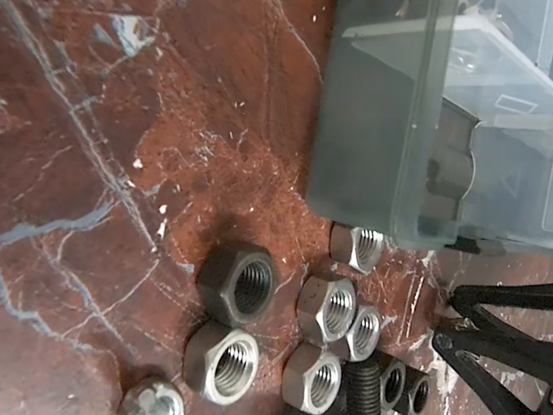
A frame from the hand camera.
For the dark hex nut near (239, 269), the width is 2.7 cm.
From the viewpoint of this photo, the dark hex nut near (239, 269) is 16.1 cm away.
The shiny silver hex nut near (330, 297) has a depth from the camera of 20.3 cm.
